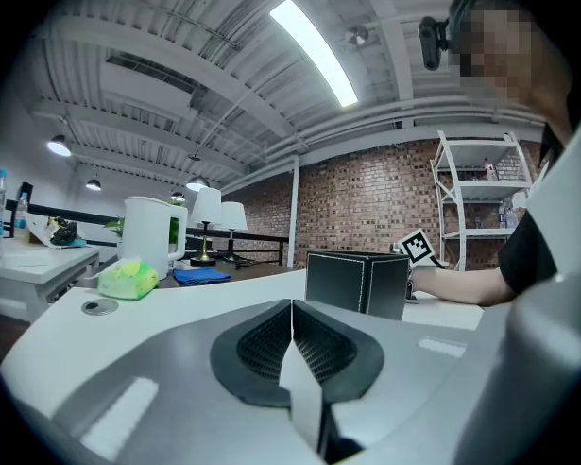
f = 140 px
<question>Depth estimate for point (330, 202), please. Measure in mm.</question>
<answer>Somewhere near 2464 mm.</answer>
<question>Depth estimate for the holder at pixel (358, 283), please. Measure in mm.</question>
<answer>Somewhere near 110 mm.</answer>
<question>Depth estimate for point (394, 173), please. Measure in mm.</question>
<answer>Somewhere near 1887 mm.</answer>
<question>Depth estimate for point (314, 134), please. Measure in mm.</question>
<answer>Somewhere near 2303 mm.</answer>
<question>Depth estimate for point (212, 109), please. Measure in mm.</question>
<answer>Somewhere near 1859 mm.</answer>
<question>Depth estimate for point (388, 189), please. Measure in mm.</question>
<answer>Somewhere near 1932 mm.</answer>
